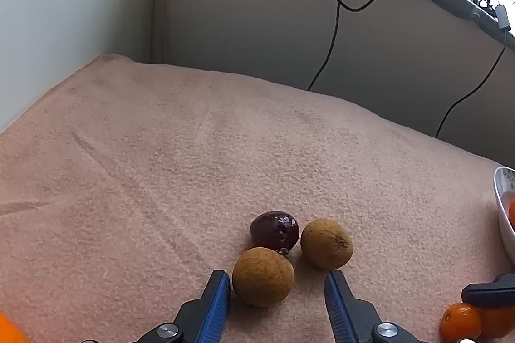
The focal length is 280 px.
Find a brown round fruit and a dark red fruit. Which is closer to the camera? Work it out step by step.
Brown round fruit: at (263, 276), depth ~ 11.0 cm
Dark red fruit: at (274, 229), depth ~ 13.4 cm
Comparison: 11.0 < 13.4
Answer: brown round fruit
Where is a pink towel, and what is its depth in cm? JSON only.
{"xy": [146, 176], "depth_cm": 15.3}
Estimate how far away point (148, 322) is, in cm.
10.2
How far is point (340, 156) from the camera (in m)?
0.205
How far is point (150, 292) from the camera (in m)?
0.111
